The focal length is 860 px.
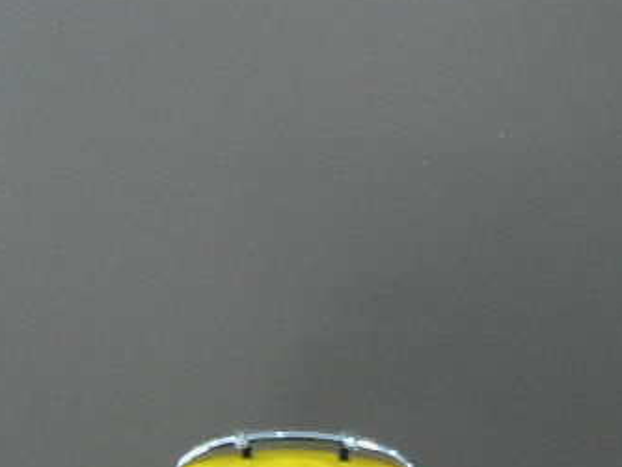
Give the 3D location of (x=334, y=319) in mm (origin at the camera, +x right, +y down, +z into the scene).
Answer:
(5, 21, 209)

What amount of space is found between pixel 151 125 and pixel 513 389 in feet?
0.357

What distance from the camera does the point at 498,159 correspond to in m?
0.223

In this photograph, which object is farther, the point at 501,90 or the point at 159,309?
the point at 501,90

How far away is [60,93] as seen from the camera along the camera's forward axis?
21.5 cm

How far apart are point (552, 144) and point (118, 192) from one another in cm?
11.0

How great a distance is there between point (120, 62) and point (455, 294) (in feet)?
0.336

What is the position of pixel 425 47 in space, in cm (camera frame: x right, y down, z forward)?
(2.9, -4.8, 22.8)

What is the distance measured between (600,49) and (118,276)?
13.8 cm

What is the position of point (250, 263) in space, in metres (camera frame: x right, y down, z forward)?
(-0.015, 0.007, 0.210)

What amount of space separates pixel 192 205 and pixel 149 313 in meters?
0.029

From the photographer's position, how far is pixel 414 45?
8.98 inches

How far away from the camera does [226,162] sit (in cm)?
21.5

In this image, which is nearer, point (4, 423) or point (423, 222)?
point (4, 423)

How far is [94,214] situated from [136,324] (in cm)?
2.9

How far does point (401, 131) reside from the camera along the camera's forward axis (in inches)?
8.75

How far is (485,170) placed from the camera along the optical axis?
8.75 inches

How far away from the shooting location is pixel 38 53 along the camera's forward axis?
21.7 cm

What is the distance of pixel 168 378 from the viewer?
0.661ft

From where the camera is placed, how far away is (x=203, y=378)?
0.202 m

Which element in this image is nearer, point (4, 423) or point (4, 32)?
point (4, 423)
